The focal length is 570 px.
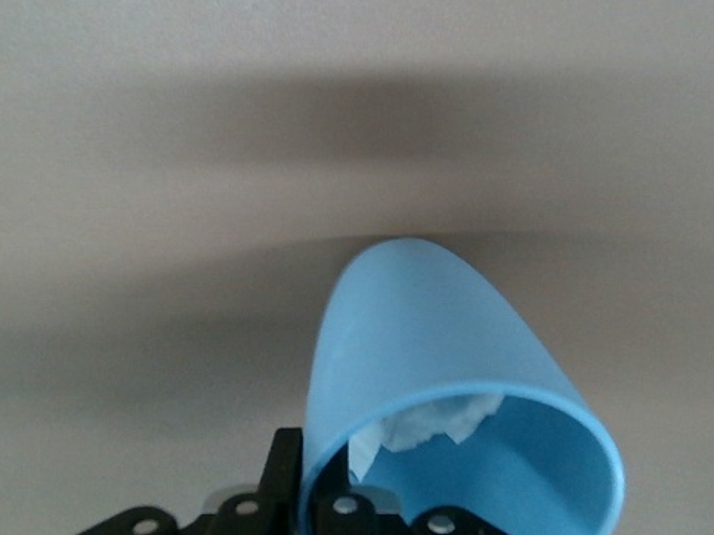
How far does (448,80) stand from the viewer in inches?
7.79

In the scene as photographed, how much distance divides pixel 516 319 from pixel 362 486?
0.072 meters

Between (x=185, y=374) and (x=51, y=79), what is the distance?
0.408ft

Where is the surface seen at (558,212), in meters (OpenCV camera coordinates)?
(0.078, -0.022, 0.223)

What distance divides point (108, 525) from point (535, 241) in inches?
6.95

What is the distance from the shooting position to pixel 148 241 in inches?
8.42

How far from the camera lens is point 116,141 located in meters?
0.197

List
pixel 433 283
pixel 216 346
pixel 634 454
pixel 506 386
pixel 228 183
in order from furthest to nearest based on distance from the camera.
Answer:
pixel 634 454, pixel 216 346, pixel 228 183, pixel 433 283, pixel 506 386

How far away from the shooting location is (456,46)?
7.61 inches

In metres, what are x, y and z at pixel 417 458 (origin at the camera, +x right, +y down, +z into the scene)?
(0.020, 0.064, 0.195)

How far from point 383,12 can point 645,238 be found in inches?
5.38

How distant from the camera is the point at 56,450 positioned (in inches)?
9.90

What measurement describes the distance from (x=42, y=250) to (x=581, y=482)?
198 millimetres

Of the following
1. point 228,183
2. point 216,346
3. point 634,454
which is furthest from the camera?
point 634,454

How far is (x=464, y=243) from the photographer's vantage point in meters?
0.225

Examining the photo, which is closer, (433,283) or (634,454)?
(433,283)

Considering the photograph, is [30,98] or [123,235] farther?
[123,235]

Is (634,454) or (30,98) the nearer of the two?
(30,98)

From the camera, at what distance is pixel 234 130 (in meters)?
0.199

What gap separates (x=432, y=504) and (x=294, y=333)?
0.087m

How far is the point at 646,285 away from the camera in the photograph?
24.0 centimetres

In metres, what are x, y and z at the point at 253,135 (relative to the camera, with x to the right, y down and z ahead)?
(-0.037, -0.047, 0.200)

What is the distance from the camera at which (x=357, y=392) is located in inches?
5.33
